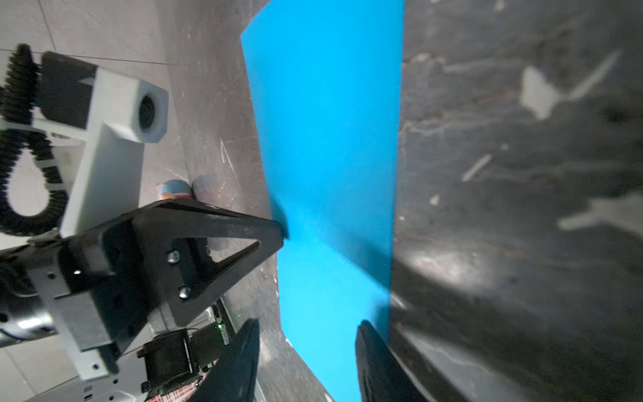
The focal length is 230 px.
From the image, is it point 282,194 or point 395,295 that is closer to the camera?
point 395,295

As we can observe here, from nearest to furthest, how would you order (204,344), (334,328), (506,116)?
1. (506,116)
2. (334,328)
3. (204,344)

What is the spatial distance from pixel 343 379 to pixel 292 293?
5.8cm

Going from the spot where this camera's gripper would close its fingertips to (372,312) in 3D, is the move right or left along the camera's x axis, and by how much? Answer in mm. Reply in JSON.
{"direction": "right", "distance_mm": 29}

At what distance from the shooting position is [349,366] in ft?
0.396

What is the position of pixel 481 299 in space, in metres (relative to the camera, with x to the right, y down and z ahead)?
(0.047, 0.025, 0.061)

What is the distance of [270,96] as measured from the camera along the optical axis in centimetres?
13.2

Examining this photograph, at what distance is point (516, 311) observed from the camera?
2.15 inches

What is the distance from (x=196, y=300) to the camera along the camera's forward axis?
0.133 m

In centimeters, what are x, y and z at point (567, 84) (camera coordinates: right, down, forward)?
(4.8, -2.0, 4.1)

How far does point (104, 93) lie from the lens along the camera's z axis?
112 mm

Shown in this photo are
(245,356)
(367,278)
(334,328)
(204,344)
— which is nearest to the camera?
(245,356)

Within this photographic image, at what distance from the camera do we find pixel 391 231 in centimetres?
8.0

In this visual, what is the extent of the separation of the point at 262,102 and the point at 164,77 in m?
0.535

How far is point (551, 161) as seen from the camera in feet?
0.147

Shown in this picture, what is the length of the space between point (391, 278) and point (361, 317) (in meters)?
0.031

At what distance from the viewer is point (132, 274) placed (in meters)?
0.118

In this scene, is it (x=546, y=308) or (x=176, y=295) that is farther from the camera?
(x=176, y=295)

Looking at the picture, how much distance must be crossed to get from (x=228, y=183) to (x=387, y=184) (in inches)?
8.19

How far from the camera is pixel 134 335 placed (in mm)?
125

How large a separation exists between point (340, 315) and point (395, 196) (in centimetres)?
7.3

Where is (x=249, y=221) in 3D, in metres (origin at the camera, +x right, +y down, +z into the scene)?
(-0.036, 0.012, 0.141)

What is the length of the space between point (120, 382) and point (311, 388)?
0.344 metres

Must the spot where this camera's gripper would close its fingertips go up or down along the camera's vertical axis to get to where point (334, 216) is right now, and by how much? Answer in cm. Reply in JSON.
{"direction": "up", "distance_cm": 4.4}

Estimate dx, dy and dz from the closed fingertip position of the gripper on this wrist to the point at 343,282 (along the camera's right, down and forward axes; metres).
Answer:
(0.018, -0.013, 0.016)

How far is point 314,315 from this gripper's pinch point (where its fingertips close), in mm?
51

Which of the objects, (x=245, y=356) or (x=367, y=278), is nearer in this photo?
(x=245, y=356)
